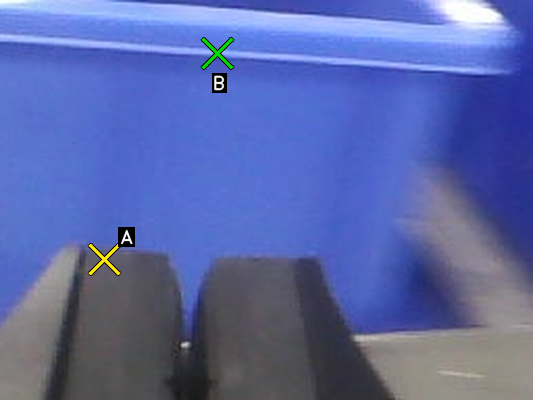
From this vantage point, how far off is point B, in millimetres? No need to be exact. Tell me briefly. From the viewpoint of this photo, point B is 383 mm away.
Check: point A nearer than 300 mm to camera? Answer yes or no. Yes.
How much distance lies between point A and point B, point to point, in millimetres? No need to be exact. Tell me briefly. The distance separating point A and point B is roughly 274 mm.
